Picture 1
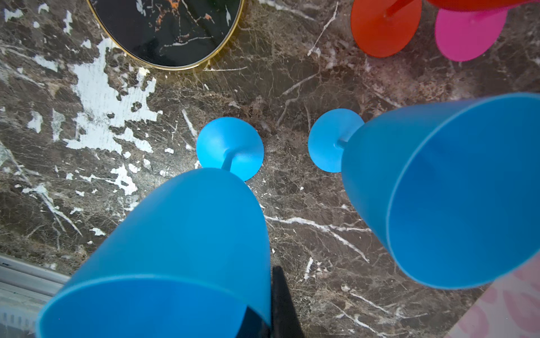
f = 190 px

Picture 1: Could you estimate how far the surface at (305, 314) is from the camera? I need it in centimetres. 31.7
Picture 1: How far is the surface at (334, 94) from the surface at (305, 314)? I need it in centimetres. 32.4
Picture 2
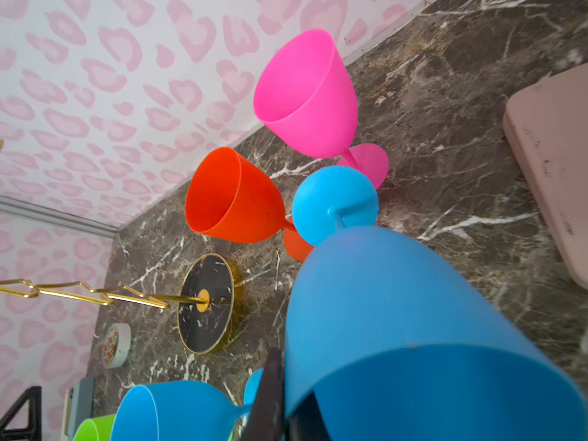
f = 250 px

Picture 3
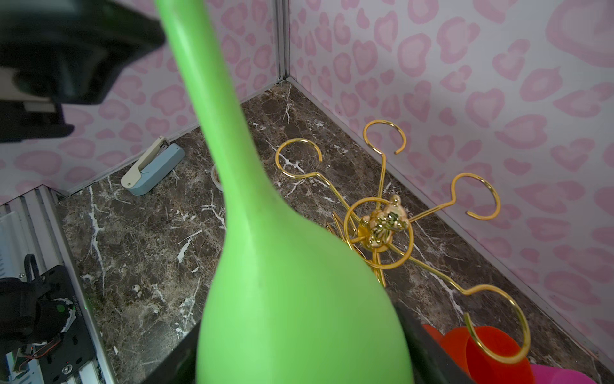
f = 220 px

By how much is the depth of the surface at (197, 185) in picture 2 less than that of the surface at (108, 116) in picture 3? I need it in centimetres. 26.6
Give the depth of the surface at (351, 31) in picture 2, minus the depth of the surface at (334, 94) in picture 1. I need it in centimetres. 18.1
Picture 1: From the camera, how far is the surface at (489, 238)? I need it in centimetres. 10.0
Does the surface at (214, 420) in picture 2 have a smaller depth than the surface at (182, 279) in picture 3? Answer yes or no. Yes.
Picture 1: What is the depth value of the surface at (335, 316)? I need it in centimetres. 31.9
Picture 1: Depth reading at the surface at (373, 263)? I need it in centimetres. 29.1
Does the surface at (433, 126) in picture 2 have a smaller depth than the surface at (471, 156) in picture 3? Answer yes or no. Yes.
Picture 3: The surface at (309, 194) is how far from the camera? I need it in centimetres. 54.9
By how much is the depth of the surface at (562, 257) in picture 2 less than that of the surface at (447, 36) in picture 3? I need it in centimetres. 16.9
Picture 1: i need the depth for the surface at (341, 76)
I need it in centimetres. 21.8
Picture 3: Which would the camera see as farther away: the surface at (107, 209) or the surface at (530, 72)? surface at (107, 209)
